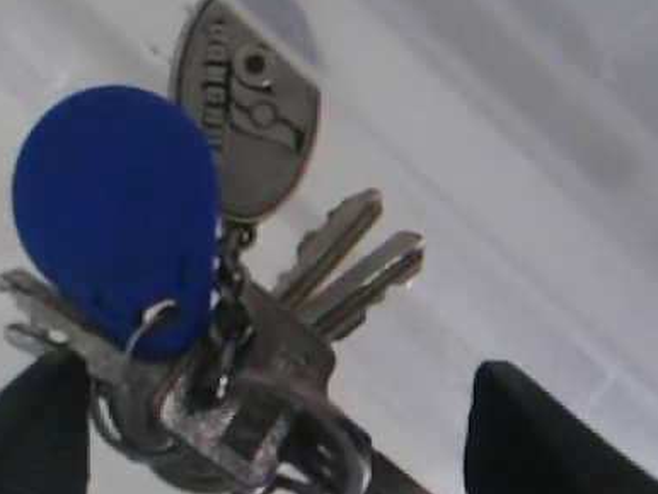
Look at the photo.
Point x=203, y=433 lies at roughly 11.3 cm from the camera.
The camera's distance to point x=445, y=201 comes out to 21.7 cm.
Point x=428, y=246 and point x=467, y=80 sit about 4.5 cm from each other.
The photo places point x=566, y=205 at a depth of 22.6 cm.
